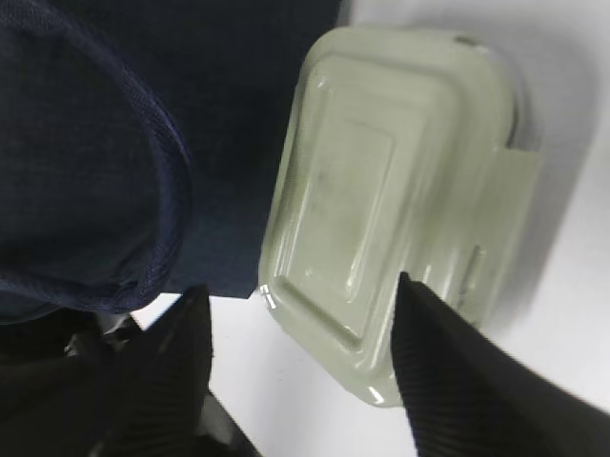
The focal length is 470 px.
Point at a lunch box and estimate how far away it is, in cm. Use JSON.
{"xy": [381, 190], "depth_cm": 17.2}
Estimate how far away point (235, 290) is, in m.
0.33
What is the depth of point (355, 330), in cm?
18.2
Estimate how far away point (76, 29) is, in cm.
17.1
